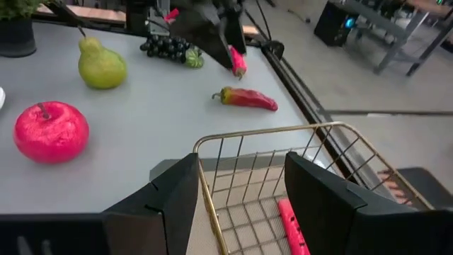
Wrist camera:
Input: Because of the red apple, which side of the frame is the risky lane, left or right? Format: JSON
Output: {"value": "left"}
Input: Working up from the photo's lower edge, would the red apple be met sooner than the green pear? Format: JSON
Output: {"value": "yes"}
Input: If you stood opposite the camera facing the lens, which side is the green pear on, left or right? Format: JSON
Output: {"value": "right"}
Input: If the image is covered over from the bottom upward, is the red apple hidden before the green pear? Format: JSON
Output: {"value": "yes"}
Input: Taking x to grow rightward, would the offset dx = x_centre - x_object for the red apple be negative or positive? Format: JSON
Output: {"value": "positive"}
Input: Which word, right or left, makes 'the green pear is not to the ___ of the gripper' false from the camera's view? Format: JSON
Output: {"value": "left"}
